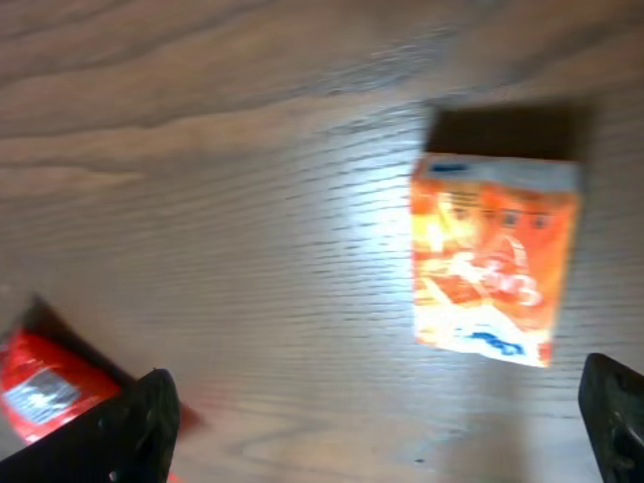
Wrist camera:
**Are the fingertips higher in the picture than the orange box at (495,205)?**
No

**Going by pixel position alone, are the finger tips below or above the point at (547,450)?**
Above

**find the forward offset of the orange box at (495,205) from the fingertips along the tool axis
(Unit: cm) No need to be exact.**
5 centimeters

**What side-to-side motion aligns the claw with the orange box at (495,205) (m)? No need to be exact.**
Right: 0.04 meters

